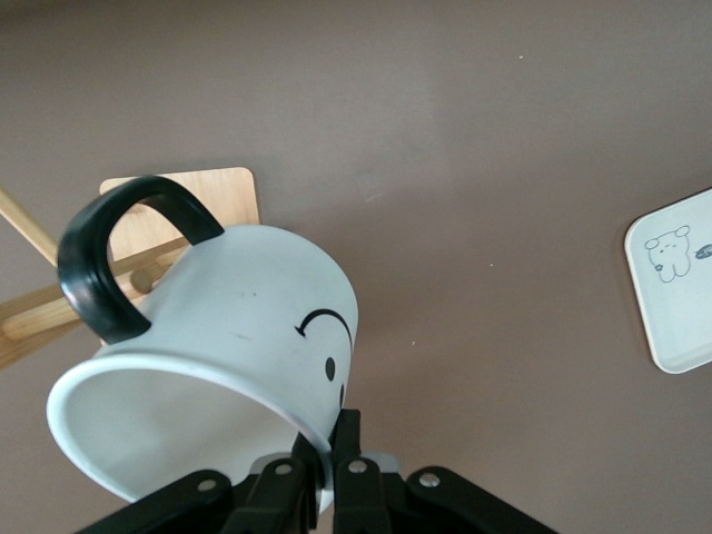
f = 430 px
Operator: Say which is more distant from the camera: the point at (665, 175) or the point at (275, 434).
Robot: point at (665, 175)
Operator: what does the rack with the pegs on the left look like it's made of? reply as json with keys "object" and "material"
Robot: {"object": "rack with pegs", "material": "wood"}
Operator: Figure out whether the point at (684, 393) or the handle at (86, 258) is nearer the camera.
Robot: handle at (86, 258)
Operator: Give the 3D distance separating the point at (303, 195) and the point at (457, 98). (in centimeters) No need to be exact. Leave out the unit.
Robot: 20
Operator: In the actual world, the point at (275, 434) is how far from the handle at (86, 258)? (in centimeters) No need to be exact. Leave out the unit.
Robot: 11
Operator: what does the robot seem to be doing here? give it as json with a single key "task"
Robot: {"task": "moving a mug near a wooden rack, maybe to hang it up or take it off"}
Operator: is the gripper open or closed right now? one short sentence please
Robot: it's closed on the rim of the mug.
